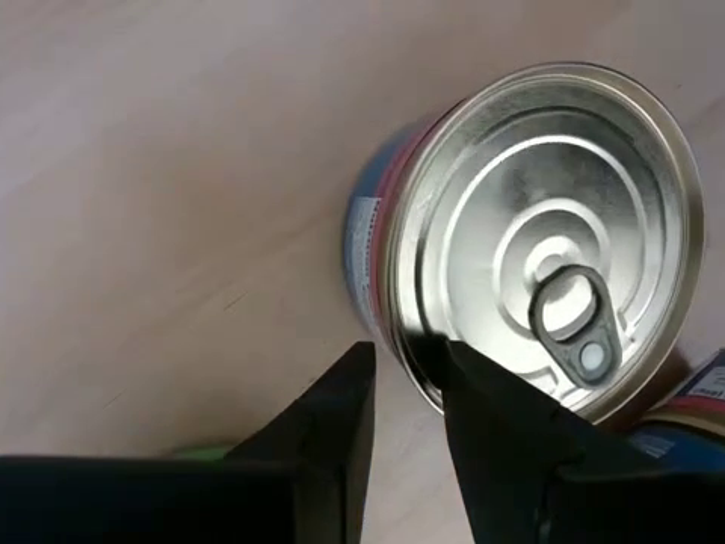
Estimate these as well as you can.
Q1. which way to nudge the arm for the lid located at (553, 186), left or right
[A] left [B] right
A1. [B] right

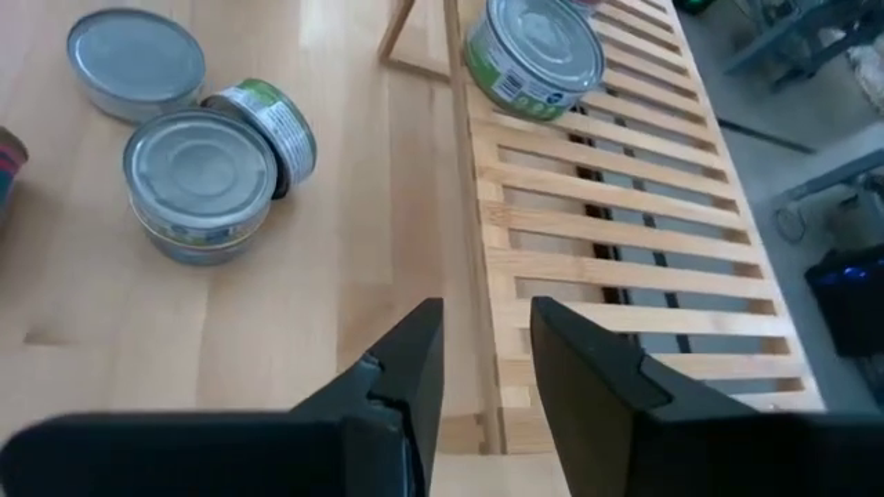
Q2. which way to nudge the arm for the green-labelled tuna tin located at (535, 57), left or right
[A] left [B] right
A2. [B] right

